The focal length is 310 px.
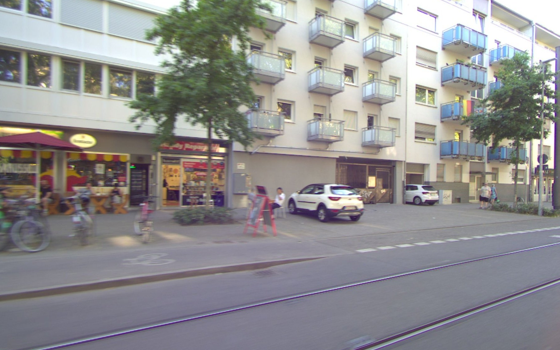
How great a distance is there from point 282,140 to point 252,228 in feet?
28.1

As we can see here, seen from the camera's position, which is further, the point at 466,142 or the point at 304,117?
the point at 466,142

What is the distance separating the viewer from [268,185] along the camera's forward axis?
1715cm

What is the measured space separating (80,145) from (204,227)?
8475 millimetres

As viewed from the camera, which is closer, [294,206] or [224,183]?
[294,206]

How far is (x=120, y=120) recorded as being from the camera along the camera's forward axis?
13.6 metres

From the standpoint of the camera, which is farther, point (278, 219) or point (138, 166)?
point (138, 166)

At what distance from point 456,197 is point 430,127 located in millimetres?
6320

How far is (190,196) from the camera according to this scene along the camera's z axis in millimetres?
15617

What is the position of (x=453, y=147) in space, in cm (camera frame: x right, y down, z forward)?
(1293, -198, 2280)

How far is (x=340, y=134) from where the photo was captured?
17.6 m

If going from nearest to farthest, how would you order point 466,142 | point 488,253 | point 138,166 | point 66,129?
point 488,253, point 66,129, point 138,166, point 466,142

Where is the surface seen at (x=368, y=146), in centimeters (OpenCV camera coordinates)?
(584, -182, 2023)

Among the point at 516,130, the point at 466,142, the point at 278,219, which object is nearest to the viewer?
the point at 278,219

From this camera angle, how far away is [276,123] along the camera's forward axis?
52.0 feet

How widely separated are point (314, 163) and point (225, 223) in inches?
364

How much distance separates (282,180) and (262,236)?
360 inches

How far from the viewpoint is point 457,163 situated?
995 inches

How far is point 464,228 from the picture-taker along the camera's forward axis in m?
11.1

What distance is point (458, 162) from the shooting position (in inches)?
991

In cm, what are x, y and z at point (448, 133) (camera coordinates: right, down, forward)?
(1358, -322, 2462)

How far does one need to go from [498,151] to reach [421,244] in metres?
23.9

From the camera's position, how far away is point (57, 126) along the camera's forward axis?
44.2 feet
